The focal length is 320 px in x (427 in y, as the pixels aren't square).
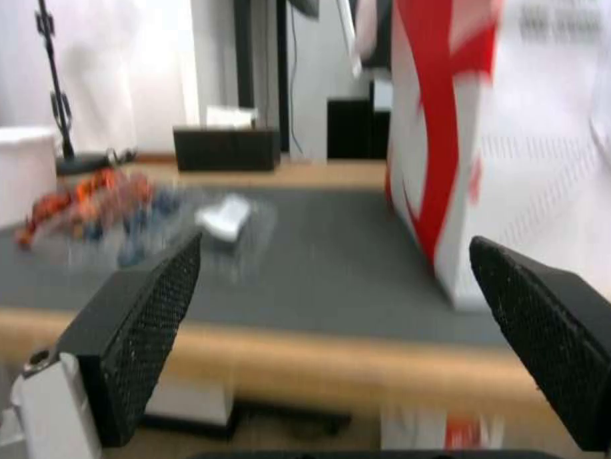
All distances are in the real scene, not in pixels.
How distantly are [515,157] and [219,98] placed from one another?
0.891 meters

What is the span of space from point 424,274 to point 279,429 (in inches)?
40.65

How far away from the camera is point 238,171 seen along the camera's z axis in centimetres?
74.5

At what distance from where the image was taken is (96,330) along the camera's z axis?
7.4cm

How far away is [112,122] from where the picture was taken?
0.928 metres

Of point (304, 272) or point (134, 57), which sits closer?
point (304, 272)

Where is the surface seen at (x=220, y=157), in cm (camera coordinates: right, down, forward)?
(-19.1, -12.0, 73.8)

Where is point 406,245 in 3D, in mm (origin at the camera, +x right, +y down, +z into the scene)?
(118, 14, 377)

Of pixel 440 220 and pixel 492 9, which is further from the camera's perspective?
pixel 440 220

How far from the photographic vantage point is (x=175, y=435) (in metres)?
1.173

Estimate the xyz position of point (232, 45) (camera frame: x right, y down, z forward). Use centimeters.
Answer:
(-23.0, -43.6, 103.2)

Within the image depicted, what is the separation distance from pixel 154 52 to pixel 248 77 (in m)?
0.258

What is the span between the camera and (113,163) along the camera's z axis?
831mm

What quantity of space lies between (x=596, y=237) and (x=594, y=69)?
96 millimetres

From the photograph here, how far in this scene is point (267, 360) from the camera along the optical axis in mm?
224

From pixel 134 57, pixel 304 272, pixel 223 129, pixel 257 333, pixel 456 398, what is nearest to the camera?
pixel 456 398

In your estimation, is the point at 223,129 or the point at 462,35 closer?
the point at 462,35

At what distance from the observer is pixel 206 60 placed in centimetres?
90.6

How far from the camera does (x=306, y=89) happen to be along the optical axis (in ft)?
9.308

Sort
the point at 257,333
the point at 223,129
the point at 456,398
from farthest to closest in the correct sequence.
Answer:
the point at 223,129 > the point at 257,333 > the point at 456,398

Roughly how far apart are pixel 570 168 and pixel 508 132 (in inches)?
2.15

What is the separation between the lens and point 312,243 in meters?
0.388

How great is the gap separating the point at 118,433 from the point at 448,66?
0.917ft
